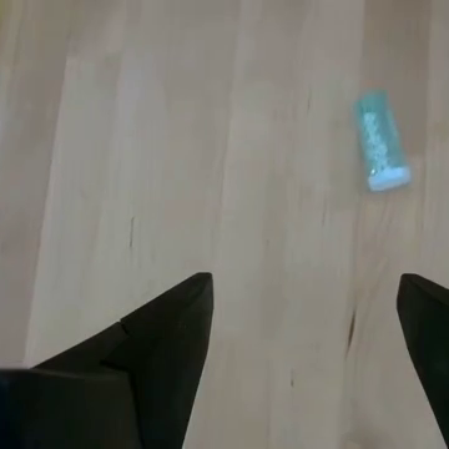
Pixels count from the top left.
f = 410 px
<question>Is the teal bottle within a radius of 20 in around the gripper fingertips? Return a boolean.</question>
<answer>true</answer>
